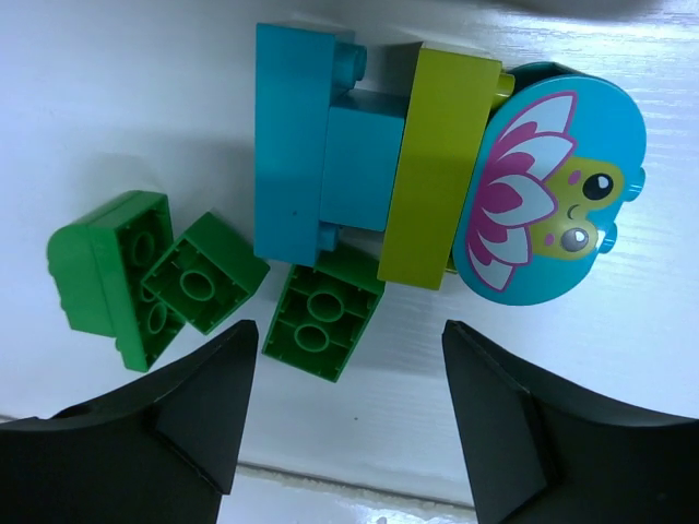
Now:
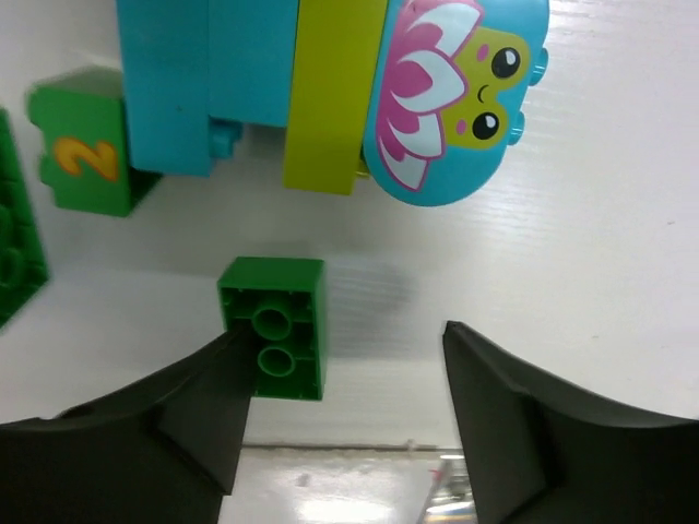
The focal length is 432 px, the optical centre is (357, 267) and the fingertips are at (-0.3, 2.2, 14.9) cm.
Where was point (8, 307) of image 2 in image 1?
[154, 349]
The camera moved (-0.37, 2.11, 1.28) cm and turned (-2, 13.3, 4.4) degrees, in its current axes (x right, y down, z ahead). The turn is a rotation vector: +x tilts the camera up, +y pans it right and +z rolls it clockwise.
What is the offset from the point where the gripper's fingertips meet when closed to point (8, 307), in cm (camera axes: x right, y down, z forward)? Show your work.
Match in image 1: (154, 349)
Lens distortion: small
Corrected for the turn = (154, 349) rotated by (2, -13.3, -4.4) degrees = (24, 366)
Parallax in y = 366 - 307 = 59 px
Pixels from centre = 366 - 267 = 99 px
Depth = (focal length * move down - pixels from centre * move ahead) / parallax = (432 * 2.11 - 99 * 1.28) / 59 = (911.52 - 126.72) / 59 = 784.8 / 59 = 13.3 cm
Right of the camera: about -10.9 cm
Down from the camera: about 1.3 cm
From the fingertips = (right, down, depth) - fingertips = (-10.9, 1.3, 13.3) - (-0.3, 2.2, 14.9) = (-10.6, -0.9, -1.6) cm
Between the fingers? no
